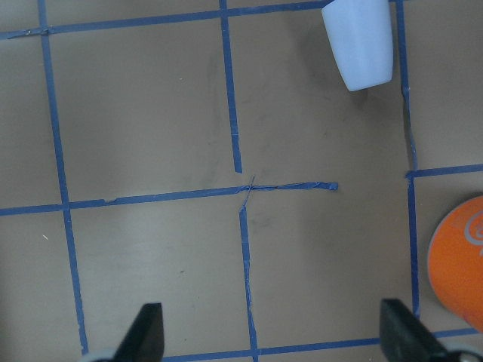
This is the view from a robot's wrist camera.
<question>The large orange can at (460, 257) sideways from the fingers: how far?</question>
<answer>Roughly 248 millimetres right.</answer>
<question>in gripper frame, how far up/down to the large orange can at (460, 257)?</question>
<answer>It's 60 millimetres down in the gripper's frame.</answer>
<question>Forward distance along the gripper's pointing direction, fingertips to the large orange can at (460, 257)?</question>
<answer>I'd say 257 millimetres.</answer>
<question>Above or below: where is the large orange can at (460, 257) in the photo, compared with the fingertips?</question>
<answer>In the photo, the large orange can at (460, 257) is above the fingertips.</answer>
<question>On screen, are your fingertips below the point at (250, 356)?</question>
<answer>No.</answer>
